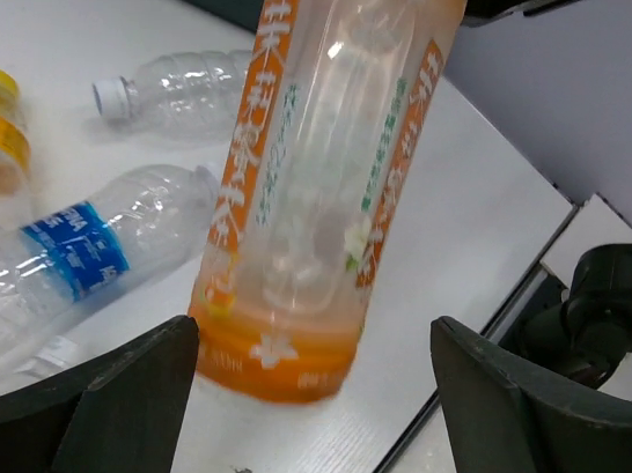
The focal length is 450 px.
Horizontally in the image, is the blue label on the left or the right of the labelled bottle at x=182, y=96?
=> Left.
Is the blue label narrow enough for the robot's fingers, which open to 73 mm? Write 1 for yes and 0 for no.
=> 1
The direction from the blue label to the labelled bottle in the image: down or up?
=> Up.
